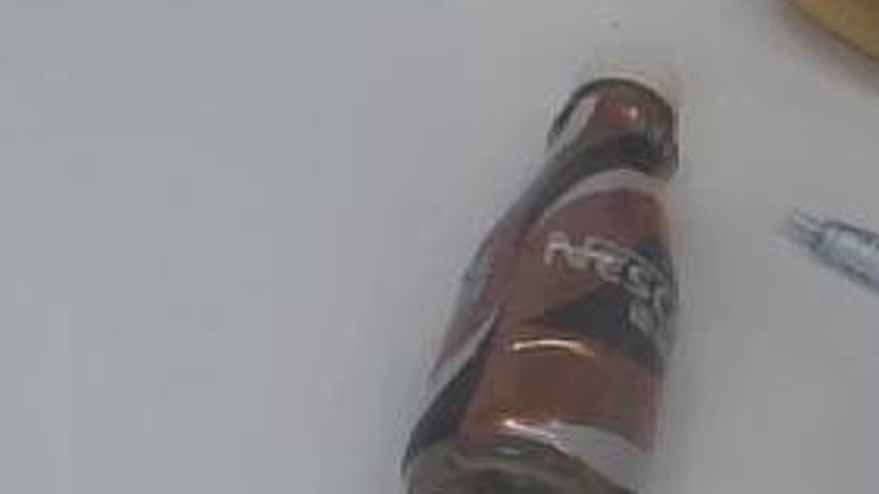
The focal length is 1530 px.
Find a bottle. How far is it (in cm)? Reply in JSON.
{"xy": [548, 348], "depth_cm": 36.4}
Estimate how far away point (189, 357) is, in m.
0.435
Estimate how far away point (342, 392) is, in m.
0.428
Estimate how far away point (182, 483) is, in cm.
41.0
